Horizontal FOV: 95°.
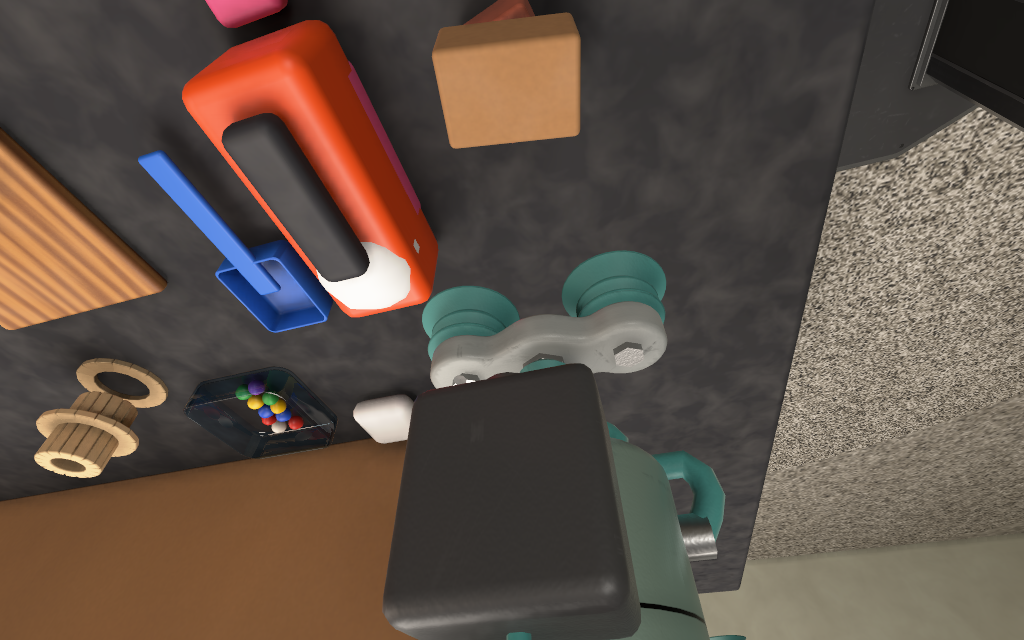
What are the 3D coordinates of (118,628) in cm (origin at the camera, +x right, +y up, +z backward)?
(-54.8, -42.9, -65.3)

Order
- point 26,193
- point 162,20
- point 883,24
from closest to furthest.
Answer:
point 162,20, point 26,193, point 883,24

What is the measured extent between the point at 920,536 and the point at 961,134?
3421mm

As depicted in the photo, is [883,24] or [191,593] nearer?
[191,593]

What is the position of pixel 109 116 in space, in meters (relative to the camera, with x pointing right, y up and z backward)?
(-0.333, 0.168, -0.388)

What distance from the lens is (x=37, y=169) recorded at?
1.346ft

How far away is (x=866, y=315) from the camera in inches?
67.01

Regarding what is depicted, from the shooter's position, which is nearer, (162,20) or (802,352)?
(162,20)

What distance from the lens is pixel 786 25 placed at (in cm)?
34.8

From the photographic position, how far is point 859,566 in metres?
3.457

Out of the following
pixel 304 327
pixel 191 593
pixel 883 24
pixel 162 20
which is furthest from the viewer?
pixel 883 24

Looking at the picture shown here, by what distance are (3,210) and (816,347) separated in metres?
2.172

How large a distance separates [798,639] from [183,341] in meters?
4.232

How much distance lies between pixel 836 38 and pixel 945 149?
1.295 metres

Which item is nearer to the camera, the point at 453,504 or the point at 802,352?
the point at 453,504

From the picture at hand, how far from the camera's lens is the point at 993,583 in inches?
125.77

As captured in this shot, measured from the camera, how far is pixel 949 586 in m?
3.246

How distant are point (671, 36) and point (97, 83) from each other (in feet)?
1.467

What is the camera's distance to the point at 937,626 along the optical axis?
10.266 feet

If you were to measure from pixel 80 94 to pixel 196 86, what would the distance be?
173 millimetres

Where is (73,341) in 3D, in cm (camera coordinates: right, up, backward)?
(-54.7, -2.7, -58.5)

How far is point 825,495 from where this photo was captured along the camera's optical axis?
9.256 ft

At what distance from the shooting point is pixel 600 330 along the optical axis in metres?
0.128
